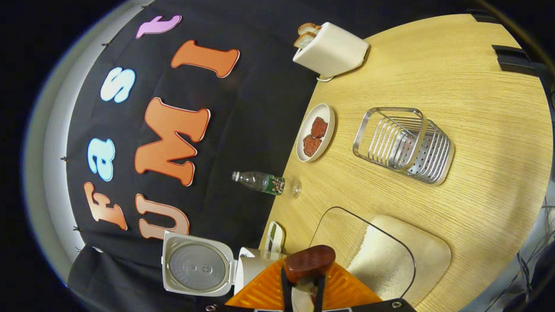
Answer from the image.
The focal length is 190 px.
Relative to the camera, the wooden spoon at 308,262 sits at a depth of 9.5 centimeters.
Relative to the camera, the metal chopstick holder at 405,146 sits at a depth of 23.1 centimeters.
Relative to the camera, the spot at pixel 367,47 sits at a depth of 41.4 centimeters.
